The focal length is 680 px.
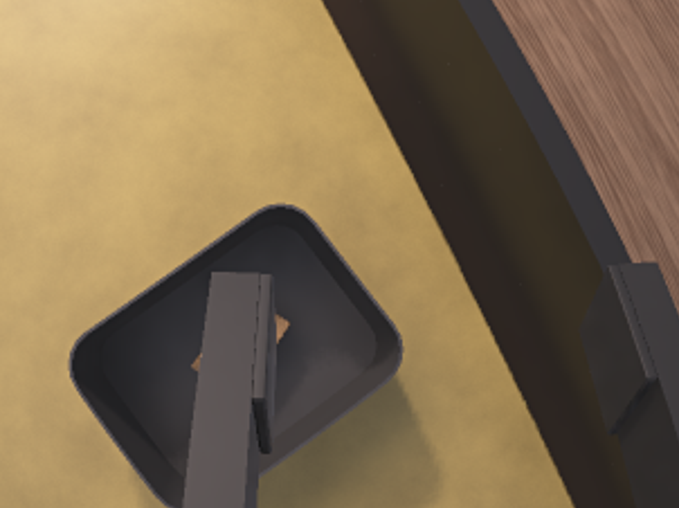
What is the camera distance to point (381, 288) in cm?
51.1

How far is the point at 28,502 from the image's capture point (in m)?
0.462

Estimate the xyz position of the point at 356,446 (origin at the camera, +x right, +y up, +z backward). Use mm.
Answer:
(13, -144, -497)

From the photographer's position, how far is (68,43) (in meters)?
0.499

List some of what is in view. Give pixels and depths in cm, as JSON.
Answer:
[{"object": "bin", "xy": [167, 338], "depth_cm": 48.5}]

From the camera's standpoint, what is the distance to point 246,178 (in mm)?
507

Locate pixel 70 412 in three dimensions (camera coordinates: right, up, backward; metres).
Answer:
(-0.195, -0.124, -0.473)

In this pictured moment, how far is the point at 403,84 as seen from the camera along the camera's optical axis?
524 millimetres

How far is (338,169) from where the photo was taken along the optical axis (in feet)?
1.692

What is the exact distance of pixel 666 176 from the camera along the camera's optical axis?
1.419 m

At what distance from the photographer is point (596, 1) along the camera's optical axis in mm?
1445
